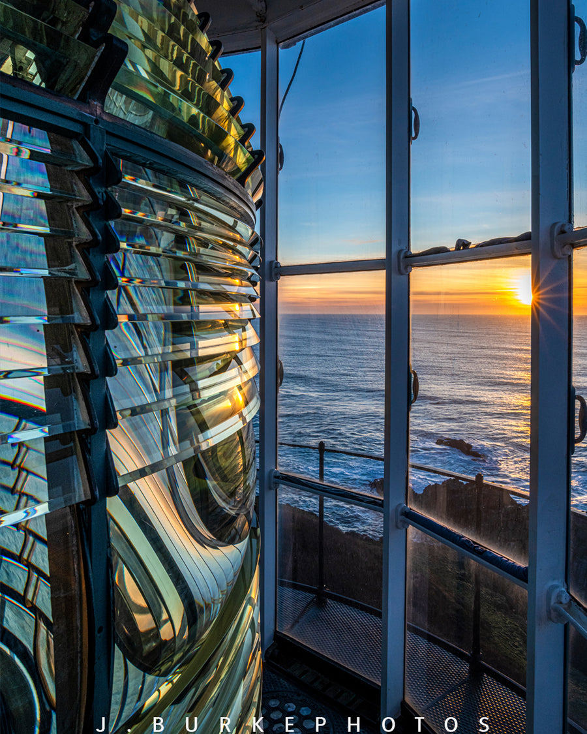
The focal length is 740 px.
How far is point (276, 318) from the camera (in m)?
4.048
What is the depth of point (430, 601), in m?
3.387
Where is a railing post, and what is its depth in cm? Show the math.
Pixel: (476, 584)
Endpoints: (473, 672), (479, 474)
Size in pixels = sqrt((479 - 473)^2 + (672 - 474)^2) = 198 px
True size ≈ 85.3 cm
Depth = focal length * true size / size in pixels = 740 * 85.3 / 198 = 318.8 cm
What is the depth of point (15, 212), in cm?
115.5
